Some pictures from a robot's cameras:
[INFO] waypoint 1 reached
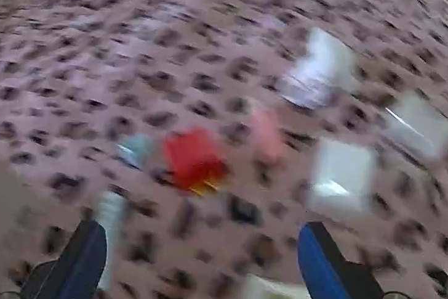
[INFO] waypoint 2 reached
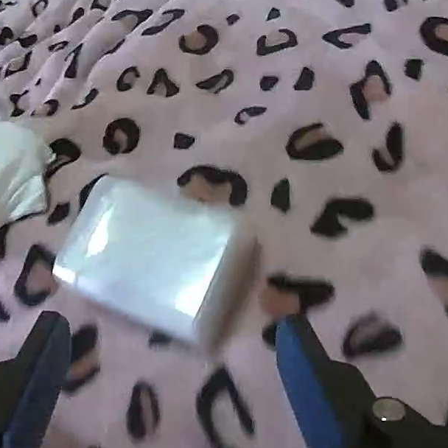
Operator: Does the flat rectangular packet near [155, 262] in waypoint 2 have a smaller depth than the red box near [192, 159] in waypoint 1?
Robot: yes
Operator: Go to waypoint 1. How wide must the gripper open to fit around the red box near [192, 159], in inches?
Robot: 2.4 in
